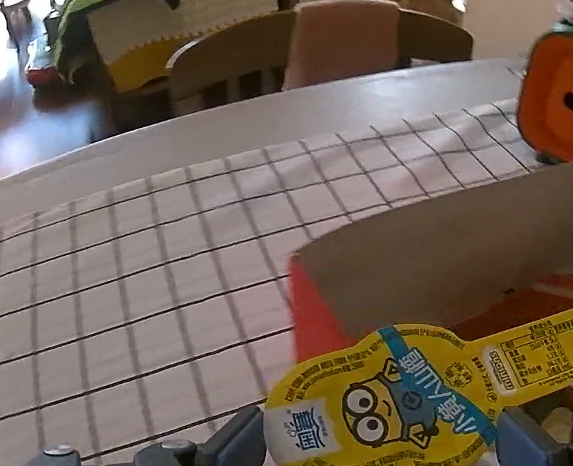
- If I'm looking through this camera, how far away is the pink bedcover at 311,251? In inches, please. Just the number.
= pink bedcover not found
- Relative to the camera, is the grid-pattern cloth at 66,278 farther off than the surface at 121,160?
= no
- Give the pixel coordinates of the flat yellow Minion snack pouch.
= 423,399
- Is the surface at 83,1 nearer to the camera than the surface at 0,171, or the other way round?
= surface at 83,1
